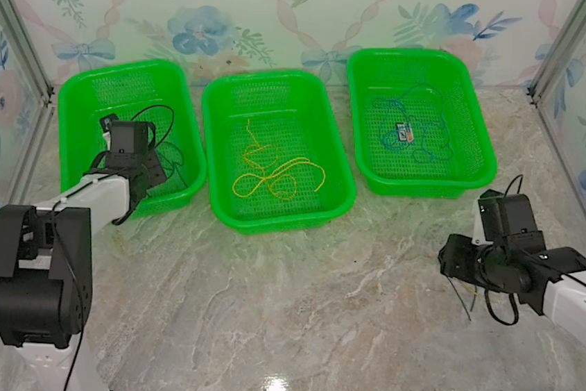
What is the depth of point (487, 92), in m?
1.241
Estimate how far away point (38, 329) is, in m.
0.507
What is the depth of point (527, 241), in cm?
67.2
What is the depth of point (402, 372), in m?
0.836
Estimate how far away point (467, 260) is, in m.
0.776
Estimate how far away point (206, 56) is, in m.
1.205
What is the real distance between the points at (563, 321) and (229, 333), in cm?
50.8
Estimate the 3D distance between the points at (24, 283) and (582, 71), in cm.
113.9
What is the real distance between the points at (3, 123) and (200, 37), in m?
0.462
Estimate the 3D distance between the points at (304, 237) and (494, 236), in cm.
38.1
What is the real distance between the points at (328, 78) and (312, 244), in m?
0.446
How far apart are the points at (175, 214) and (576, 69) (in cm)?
92.0
